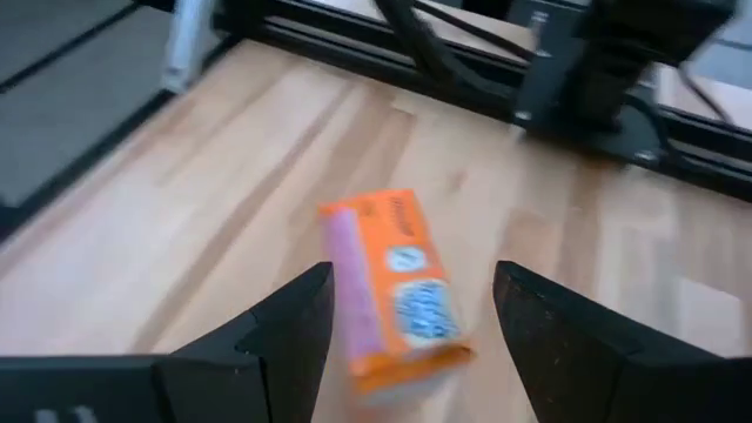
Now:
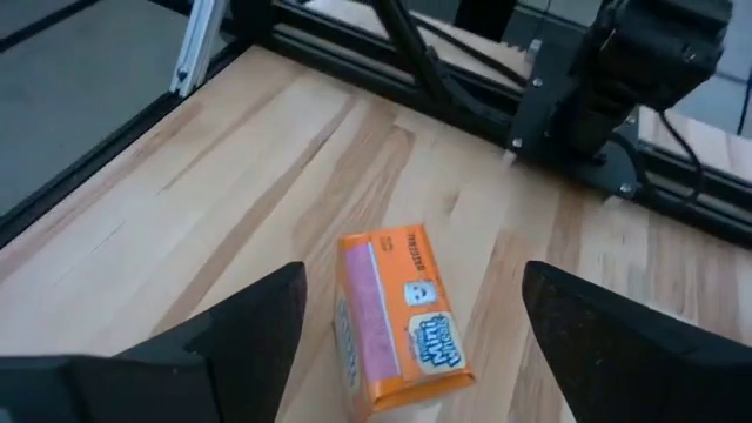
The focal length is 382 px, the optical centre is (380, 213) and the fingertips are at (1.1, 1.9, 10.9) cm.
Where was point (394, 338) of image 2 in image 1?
[377, 308]
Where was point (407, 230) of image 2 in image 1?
[393, 195]
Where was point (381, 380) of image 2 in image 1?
[362, 355]
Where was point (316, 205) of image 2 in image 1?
[313, 192]
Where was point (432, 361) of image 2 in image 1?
[423, 333]
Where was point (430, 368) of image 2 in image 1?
[420, 341]
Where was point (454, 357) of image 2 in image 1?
[450, 329]
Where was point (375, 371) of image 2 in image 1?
[356, 346]
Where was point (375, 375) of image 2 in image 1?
[356, 350]
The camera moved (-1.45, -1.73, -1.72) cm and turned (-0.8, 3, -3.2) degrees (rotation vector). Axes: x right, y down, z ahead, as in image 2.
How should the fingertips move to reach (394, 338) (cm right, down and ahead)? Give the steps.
Match in image 1: (377, 308)
Lens distortion: small
Corrected for the turn = (377, 308) rotated by (0.8, -3, 3.2) degrees = (352, 302)
Disparity in x = 352 - 394 = -42 px
Pixels from centre = 352 - 380 = -28 px
Depth = (focal length * move right - pixels from centre * move ahead) / disparity = (382 * (-1.45) - (-28) * (-1.72)) / (-42) = (-553.9 - 48.16) / (-42) = -602.06 / (-42) = 14.3 cm
Right of the camera = (x - centre x) * depth / focal length = (394 - 380) * 14.3 / 382 = 0.5 cm
Down from the camera = (y - centre y) * depth / focal length = (338 - 213) * 14.3 / 382 = 4.7 cm
Offset = (right, down, depth) - fingertips = (0.5, 4.7, 14.3) - (1.1, 1.9, 10.9) = (-0.6, 2.8, 3.4) cm
Would closing now pinch that exact spot? no
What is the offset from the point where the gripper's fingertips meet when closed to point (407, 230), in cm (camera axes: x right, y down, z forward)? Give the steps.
Match in image 1: (393, 195)
Lens distortion: small
Corrected for the turn = (393, 195) rotated by (0.8, -3, 3.2) degrees = (374, 190)
Disparity in y = 190 - 230 = -40 px
Pixels from centre = 190 - 213 = -23 px
Depth = (focal length * move down - pixels from centre * move ahead) / disparity = (382 * (-1.73) - (-23) * (-1.72)) / (-40) = (-660.86 - 39.56) / (-40) = -700.42 / (-40) = 17.5 cm
Right of the camera = (x - centre x) * depth / focal length = (407 - 380) * 17.5 / 382 = 1.2 cm
Down from the camera = (y - centre y) * depth / focal length = (230 - 213) * 17.5 / 382 = 0.8 cm
Offset = (right, down, depth) - fingertips = (1.2, 0.8, 17.5) - (1.1, 1.9, 10.9) = (0.1, -1.1, 6.6) cm
Would closing now pinch that exact spot? no
